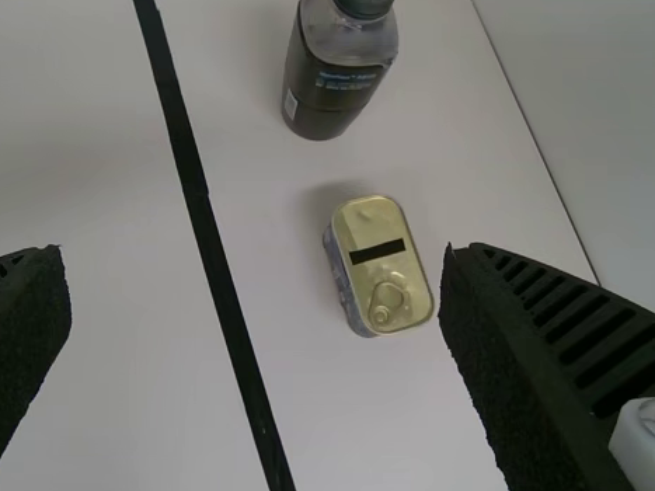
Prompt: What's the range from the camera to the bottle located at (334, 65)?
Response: 0.36 m

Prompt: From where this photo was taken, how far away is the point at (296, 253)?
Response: 0.44 m

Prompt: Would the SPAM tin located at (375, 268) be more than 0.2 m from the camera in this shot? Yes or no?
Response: yes

